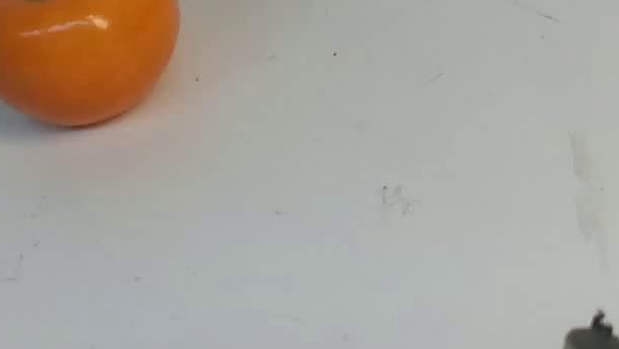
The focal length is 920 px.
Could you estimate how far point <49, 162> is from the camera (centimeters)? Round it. About 36cm from the camera.
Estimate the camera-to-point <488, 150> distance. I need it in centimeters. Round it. About 33cm.
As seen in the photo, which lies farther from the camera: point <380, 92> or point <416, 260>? Point <380, 92> is deeper.
